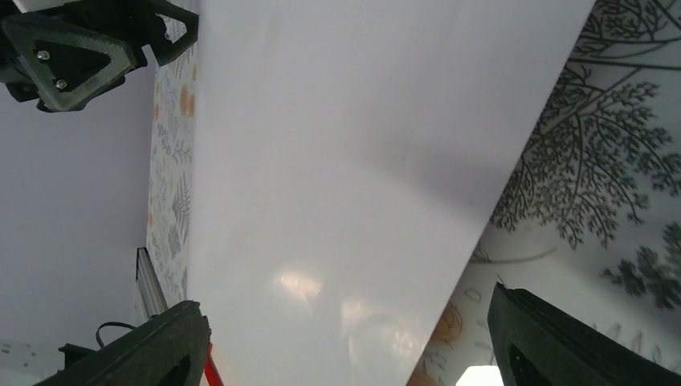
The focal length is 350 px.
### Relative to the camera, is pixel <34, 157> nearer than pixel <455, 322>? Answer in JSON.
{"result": false}

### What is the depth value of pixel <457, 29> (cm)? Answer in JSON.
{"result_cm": 13.1}

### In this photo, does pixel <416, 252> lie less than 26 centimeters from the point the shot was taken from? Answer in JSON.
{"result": true}

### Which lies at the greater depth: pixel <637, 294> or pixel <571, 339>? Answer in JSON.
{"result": "pixel <637, 294>"}

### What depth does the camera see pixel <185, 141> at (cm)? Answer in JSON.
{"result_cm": 44.6}

